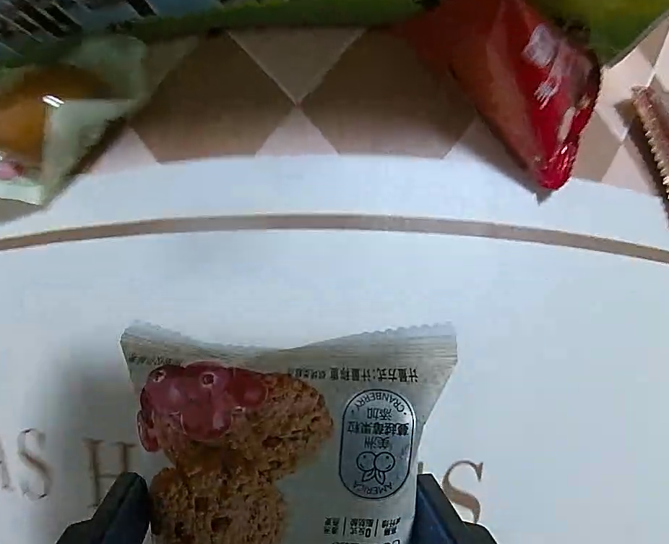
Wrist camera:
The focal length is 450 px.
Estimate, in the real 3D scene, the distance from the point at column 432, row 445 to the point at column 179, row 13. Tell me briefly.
About 17.1 cm.
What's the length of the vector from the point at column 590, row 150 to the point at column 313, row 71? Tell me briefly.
About 10.2 cm.
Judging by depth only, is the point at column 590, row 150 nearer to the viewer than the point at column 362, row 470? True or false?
false
